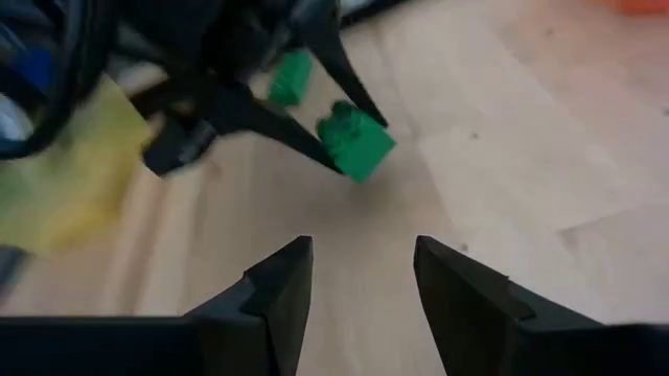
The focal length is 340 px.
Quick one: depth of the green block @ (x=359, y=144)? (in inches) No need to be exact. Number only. 7
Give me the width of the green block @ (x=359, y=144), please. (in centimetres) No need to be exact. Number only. 3
